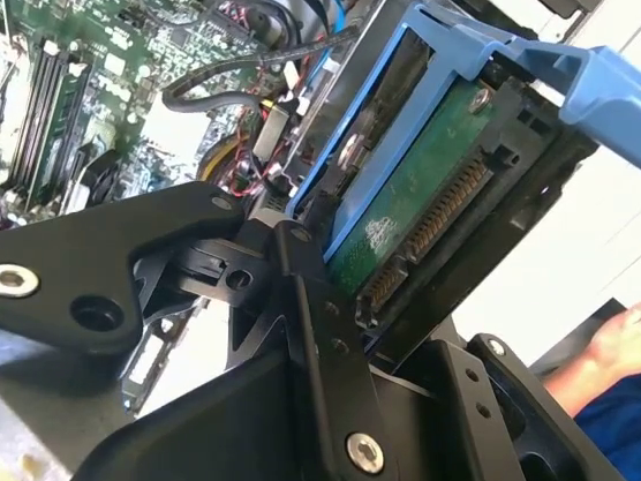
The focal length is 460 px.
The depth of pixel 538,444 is 9.9 cm.
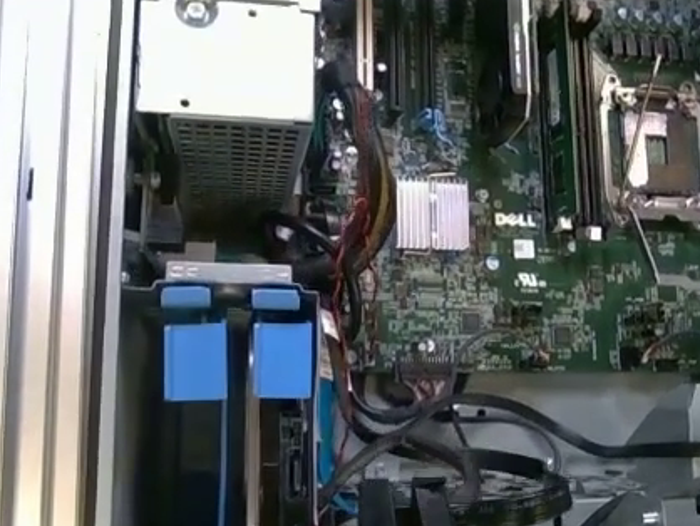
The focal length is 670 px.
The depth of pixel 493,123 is 36.9 cm.
